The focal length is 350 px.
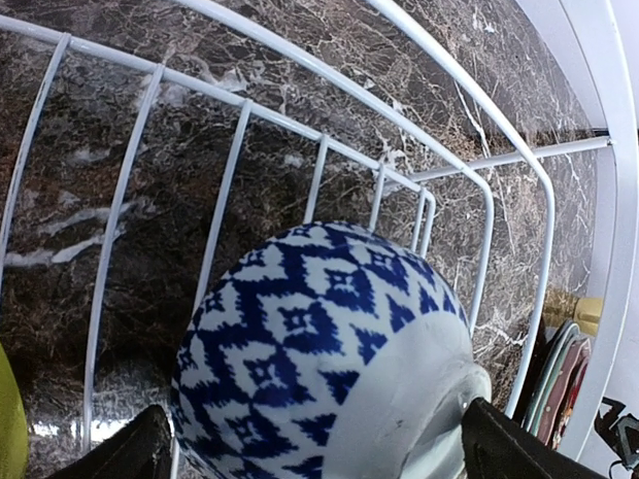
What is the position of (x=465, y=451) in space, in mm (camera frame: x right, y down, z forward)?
(42, 60, 82)

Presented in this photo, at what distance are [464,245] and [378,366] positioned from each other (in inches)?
7.14

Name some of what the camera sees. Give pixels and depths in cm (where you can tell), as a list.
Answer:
- dish rack (544, 228)
- blue-white bowl (323, 356): 7.0 cm

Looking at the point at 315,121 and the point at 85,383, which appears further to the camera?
the point at 315,121

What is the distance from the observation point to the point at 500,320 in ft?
0.949

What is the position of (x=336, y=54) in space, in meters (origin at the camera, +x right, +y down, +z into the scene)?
(0.008, -0.086, 0.148)

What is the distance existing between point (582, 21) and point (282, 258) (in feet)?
1.652

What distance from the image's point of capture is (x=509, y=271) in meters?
0.288

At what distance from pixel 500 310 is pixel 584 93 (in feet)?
1.649

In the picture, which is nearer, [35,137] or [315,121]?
[35,137]

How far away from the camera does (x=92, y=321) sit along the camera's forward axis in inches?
3.89

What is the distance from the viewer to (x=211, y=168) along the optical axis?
0.121m

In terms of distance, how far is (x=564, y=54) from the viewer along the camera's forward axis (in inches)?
15.43

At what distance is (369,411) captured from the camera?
0.068m

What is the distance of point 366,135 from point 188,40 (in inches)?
3.62

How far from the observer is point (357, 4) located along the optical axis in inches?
6.00

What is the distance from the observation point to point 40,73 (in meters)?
0.079

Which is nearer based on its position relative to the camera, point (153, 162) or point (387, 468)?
point (387, 468)
